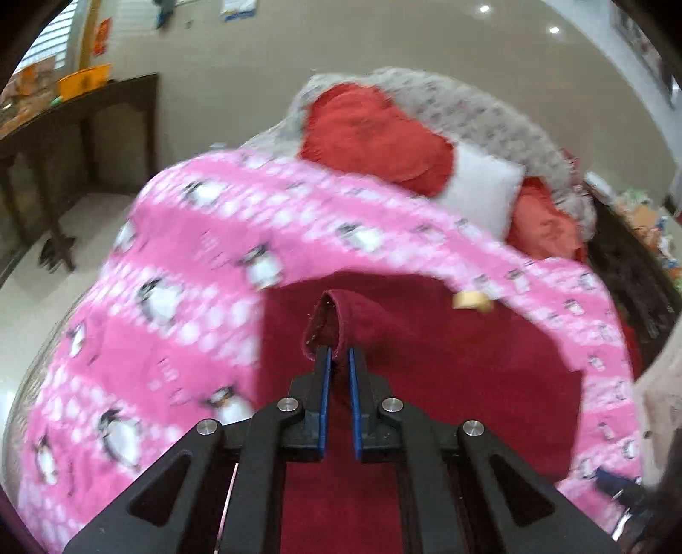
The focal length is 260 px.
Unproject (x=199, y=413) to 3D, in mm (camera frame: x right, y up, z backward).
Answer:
(-116, -104, -171)

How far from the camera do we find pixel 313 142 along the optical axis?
25.64 inches

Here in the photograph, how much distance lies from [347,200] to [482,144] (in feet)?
2.19

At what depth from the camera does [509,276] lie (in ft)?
1.23

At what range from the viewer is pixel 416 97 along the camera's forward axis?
64.6cm

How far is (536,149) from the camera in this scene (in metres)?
0.65

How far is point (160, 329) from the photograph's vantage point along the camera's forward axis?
198mm

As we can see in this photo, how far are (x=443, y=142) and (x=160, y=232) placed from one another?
715 millimetres

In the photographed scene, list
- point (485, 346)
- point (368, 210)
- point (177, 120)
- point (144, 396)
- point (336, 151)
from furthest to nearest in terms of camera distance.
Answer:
point (177, 120) → point (336, 151) → point (368, 210) → point (485, 346) → point (144, 396)

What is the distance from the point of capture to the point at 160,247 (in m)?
0.23

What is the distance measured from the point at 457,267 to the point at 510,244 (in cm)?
61.8

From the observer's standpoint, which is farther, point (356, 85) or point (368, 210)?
point (356, 85)

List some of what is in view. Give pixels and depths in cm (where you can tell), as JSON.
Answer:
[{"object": "dark wooden table", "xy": [79, 108]}, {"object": "grey patterned blanket", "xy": [490, 115], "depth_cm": 63.4}, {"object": "red garment", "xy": [426, 362]}]

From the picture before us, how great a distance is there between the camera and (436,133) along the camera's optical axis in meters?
0.63

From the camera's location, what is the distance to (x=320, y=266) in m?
0.25

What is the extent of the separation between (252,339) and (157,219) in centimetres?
17.7

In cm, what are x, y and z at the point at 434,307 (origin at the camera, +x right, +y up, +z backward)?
(9.5, -2.3, -25.4)

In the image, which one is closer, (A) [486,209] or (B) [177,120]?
(A) [486,209]
